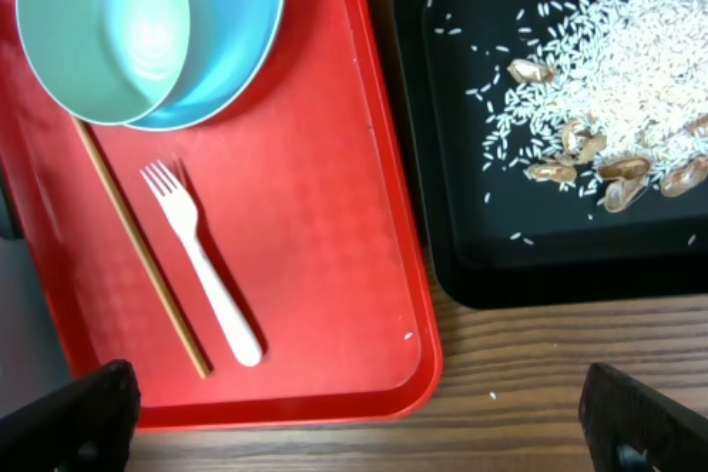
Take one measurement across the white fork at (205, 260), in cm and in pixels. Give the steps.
Actual size ≈ 16.1 cm
Edge pixels: (155, 163), (257, 362)
Size in pixels = √((257 − 155)² + (362 − 163)²) = 224 px
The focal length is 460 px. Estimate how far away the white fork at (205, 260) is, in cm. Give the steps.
Depth = focal length × actual size / size in pixels = 460 × 16.1 / 224 = 33.1 cm
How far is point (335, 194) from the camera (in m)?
0.30
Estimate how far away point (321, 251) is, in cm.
31.1
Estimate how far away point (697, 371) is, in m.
0.27
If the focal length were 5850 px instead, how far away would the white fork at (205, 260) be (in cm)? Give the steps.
Depth = focal length × actual size / size in pixels = 5850 × 16.1 / 224 = 420.5 cm
